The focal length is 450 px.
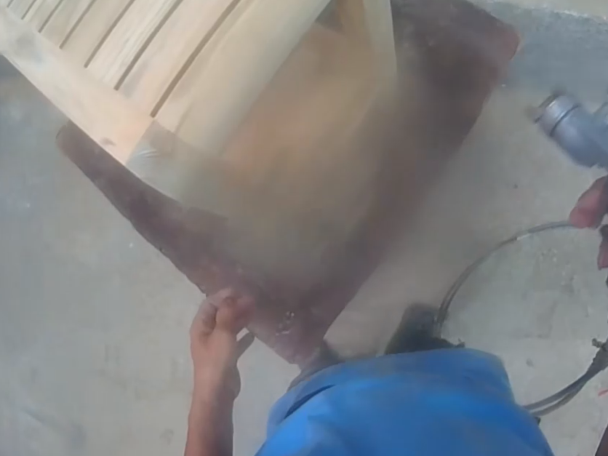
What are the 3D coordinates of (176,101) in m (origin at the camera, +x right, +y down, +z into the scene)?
(-0.099, -0.096, 0.325)

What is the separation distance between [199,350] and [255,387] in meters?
1.054

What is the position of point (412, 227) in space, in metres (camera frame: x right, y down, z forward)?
(0.336, 0.001, 1.361)

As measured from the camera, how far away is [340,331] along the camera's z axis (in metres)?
1.322

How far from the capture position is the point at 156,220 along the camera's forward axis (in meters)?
0.820

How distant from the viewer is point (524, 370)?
1.220m

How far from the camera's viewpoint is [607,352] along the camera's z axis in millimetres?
382

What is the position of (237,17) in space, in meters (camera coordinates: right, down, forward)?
(-0.054, -0.163, 0.320)

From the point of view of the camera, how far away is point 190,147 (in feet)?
1.083

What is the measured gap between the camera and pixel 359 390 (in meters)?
0.436

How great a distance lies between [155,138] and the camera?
0.327 meters

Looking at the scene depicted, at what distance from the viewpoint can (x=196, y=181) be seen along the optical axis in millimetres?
338

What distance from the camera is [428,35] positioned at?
0.763 meters
